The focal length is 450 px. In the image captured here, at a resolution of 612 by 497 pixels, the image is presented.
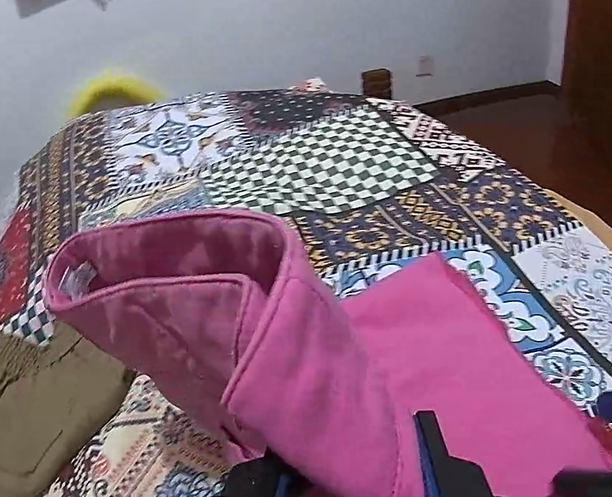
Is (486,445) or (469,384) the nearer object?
(486,445)

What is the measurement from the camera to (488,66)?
6.305 feet

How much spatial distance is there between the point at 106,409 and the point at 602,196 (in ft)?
5.391

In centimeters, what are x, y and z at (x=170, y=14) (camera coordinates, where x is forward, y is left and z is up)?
(127.9, 45.4, 77.4)

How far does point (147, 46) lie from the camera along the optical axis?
1.306 meters

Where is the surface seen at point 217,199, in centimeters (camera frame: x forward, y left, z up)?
(51.0, 10.3, 5.8)

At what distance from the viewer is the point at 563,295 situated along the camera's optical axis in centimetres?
33.9

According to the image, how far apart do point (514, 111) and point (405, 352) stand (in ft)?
6.726

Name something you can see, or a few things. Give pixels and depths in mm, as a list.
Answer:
- patchwork bedspread (327, 165): 567 mm

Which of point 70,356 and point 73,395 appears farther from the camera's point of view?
point 70,356

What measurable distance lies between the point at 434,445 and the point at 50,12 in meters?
1.535

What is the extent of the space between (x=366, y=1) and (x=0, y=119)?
4.438ft

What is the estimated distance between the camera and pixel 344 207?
50.6cm

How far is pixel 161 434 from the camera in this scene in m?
0.270

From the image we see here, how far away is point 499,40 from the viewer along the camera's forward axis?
185.1cm

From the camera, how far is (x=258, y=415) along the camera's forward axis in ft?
0.276

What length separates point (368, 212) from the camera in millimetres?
489

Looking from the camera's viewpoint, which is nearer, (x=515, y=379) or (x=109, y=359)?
(x=515, y=379)
